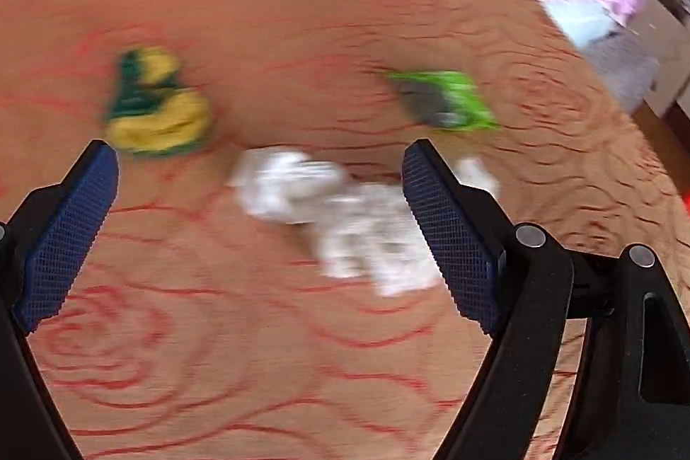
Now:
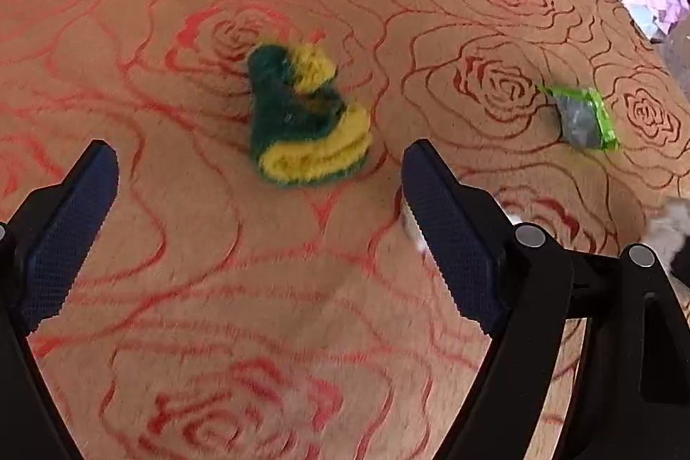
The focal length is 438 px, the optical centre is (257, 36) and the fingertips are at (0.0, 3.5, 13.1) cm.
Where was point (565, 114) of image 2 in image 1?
[425, 98]
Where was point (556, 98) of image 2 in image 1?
[416, 84]
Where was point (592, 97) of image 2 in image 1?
[455, 80]
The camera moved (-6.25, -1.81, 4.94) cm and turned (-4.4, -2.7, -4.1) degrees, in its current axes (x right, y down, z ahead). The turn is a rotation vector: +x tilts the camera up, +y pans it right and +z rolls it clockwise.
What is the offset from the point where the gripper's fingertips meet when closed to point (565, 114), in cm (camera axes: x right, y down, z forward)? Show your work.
Same point in image 1: (425, 98)
Lens distortion: too large to triangulate
Estimated depth ≈ 19.1 cm
Right of the camera ≈ 16.6 cm
Down from the camera ≈ 4.2 cm
From the fingertips = (right, down, depth) - fingertips = (16.6, 4.2, 19.1) - (0.0, 3.5, 13.1) = (16.6, 0.7, 6.0) cm
Would closing now pinch that exact spot? no
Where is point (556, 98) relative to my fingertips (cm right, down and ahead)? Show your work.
Same point in image 1: (416, 84)
Lens distortion: too large to triangulate
Estimated depth ≈ 19.6 cm
Right of the camera ≈ 16.3 cm
Down from the camera ≈ 3.4 cm
From the fingertips = (right, down, depth) - fingertips = (16.3, 3.4, 19.6) - (0.0, 3.5, 13.1) = (16.3, -0.1, 6.5) cm
Would closing now pinch that exact spot? no
